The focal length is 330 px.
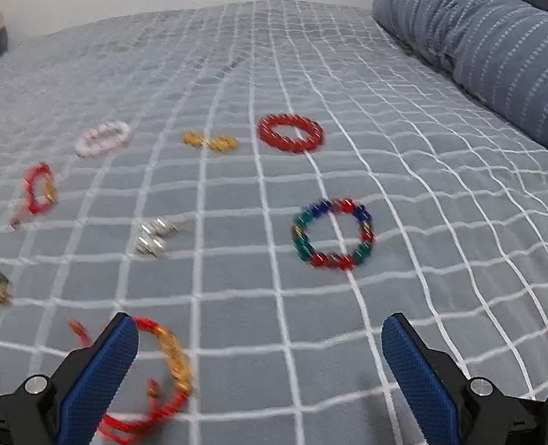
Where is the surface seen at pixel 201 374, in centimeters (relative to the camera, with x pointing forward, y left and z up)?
(15.0, 3.6, -7.7)

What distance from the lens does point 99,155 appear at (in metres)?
0.307

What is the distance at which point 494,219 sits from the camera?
24.6 centimetres

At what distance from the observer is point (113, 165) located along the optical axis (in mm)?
289

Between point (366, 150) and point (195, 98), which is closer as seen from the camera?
point (366, 150)

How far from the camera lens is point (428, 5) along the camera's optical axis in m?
0.580

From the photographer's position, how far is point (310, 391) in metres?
0.146

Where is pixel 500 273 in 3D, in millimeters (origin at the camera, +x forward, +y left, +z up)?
(206, -175, -38)

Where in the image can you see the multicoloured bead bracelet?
(333, 234)

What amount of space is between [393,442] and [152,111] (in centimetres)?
43.9

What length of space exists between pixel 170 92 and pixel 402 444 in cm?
51.3

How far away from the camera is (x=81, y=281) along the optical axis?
0.189 m

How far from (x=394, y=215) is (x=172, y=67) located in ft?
1.819

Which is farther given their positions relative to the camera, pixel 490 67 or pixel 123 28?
pixel 123 28

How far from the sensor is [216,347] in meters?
0.163

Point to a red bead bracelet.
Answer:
(290,133)

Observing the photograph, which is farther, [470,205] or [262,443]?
[470,205]

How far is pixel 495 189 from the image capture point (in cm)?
27.2

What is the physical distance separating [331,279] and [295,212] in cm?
6.5
